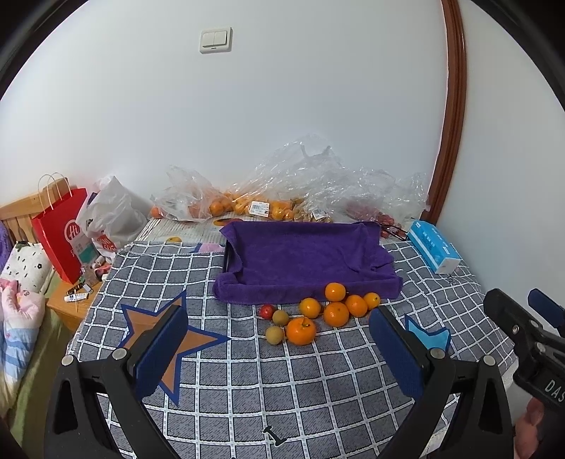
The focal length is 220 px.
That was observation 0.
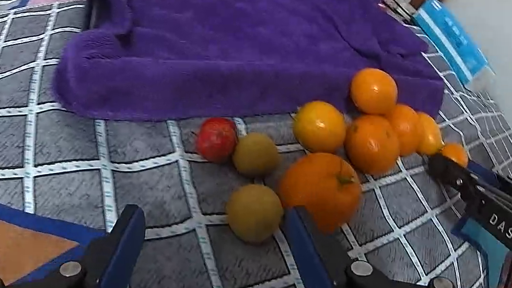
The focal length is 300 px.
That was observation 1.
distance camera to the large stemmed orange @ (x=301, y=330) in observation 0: 28.3 cm
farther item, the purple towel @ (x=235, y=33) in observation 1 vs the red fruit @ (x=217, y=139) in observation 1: the purple towel
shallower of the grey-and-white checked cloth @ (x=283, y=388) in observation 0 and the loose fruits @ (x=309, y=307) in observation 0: the grey-and-white checked cloth
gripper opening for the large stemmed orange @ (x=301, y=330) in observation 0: 4.3 cm
